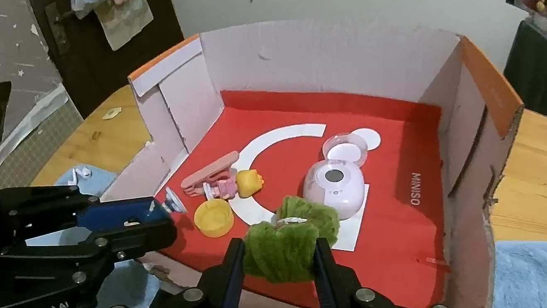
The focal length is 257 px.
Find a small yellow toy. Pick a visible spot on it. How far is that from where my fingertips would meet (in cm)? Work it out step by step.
Where the fingertips would meet: pixel (278, 251), depth ≈ 12.9 cm
Small yellow toy: pixel (248, 182), depth ≈ 20.7 cm
Ahead = object depth - fingertip depth = 20.7 - 12.9 = 7.8 cm
Right of the fingertips ≈ -2.3 cm
Down from the fingertips ≈ -3.5 cm
Total distance = sqrt(ahead^2 + right^2 + down^2) = sqrt(7.8^2 + (-2.3)^2 + (-3.5)^2) = 8.9 cm
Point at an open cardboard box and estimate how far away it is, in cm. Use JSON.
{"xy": [320, 57], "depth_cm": 23.2}
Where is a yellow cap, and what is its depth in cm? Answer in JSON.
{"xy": [213, 219], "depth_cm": 19.2}
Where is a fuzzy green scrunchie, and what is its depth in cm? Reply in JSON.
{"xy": [279, 258], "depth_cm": 10.3}
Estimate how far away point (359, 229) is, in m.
0.175
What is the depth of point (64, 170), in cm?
34.7
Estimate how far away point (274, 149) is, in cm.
25.4
